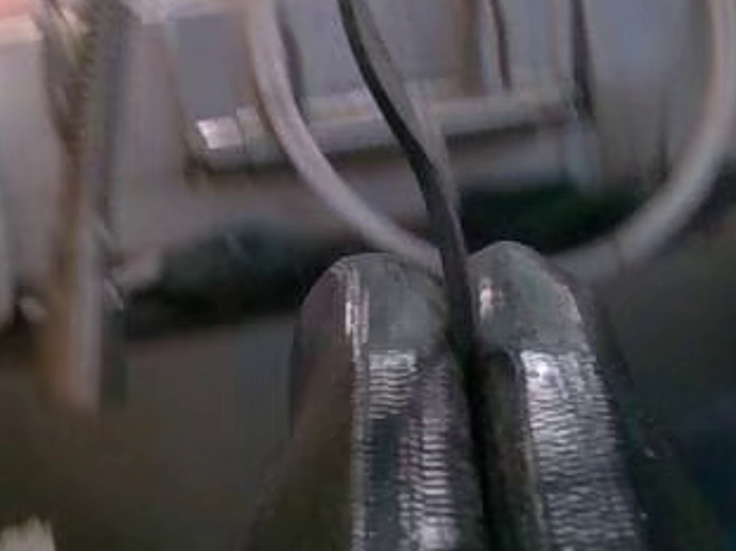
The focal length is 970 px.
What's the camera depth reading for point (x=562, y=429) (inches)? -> around 2.6 inches
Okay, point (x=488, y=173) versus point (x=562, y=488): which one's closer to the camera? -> point (x=562, y=488)
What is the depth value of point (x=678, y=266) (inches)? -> around 17.4 inches
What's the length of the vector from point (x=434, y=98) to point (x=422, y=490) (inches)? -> around 14.4 inches
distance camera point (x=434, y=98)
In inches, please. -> around 16.3 inches
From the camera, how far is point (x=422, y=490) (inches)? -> around 2.4 inches
